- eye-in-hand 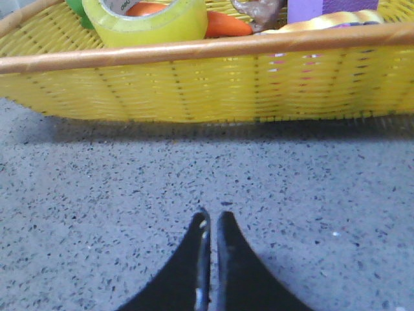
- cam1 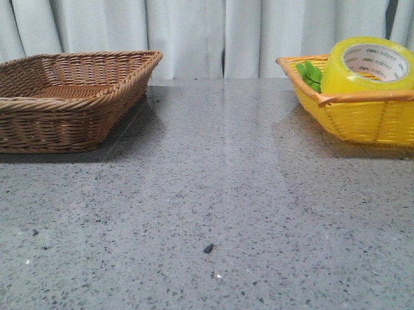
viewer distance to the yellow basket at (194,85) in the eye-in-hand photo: 0.185 m
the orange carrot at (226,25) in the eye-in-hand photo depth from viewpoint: 0.329 m
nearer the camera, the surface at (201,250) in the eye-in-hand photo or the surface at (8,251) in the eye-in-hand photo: the surface at (201,250) in the eye-in-hand photo
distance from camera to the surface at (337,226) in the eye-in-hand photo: 0.157 m
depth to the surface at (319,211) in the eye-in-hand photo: 0.165 m
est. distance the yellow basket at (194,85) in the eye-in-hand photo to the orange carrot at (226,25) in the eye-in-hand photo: 0.172 m
